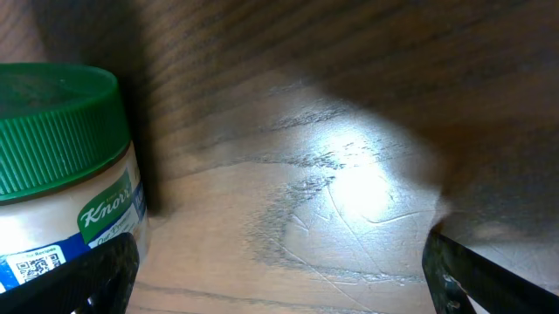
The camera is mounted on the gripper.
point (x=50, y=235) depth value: 0.083 m
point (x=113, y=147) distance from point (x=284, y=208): 0.065 m
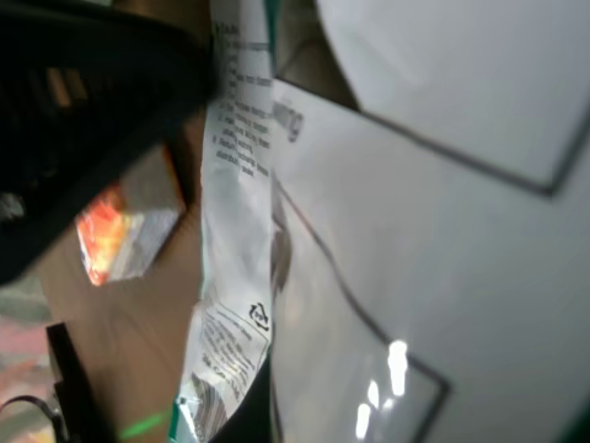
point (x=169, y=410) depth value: 0.224 m
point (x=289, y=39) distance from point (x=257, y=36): 0.013 m
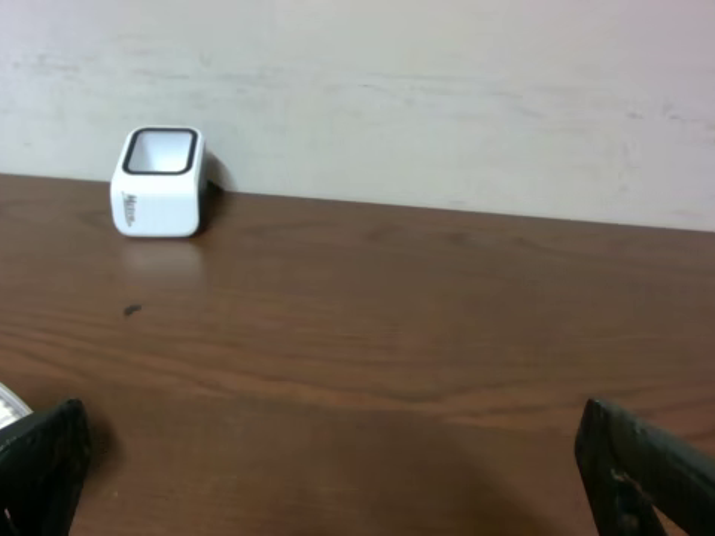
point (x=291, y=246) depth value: 0.509 m
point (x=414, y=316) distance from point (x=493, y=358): 0.073 m
